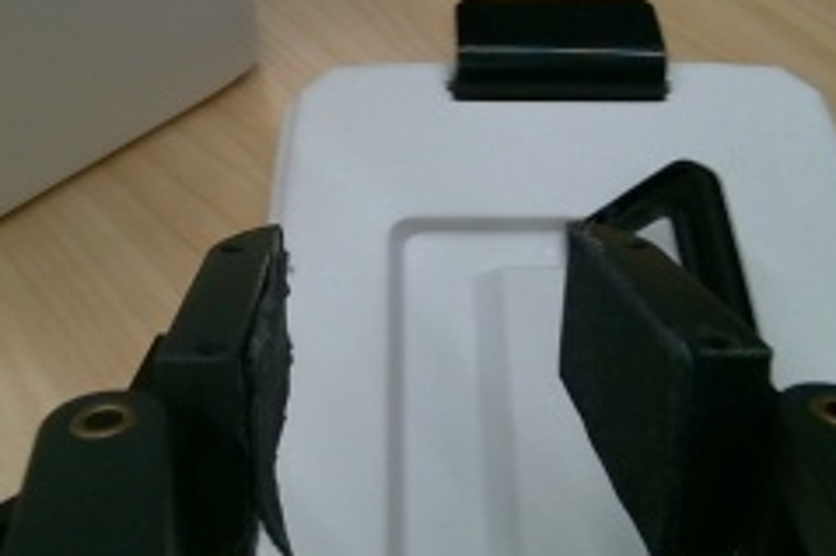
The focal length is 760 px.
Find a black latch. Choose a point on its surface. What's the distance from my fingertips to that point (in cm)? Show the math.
Where the fingertips would meet: at (422, 274), depth ≈ 11.2 cm
Black latch: at (571, 50), depth ≈ 22.8 cm
Ahead = object depth − fingertip depth = 22.8 − 11.2 = 11.6 cm
Right of the fingertips ≈ 5.4 cm
Down from the fingertips ≈ -6.0 cm
Distance = √(ahead² + right² + down²) = √(11.6² + 5.4² + (-6.0)²) = 14.1 cm
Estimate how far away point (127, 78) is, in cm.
24.5
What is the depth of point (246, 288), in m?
0.086
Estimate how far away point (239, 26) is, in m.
0.261
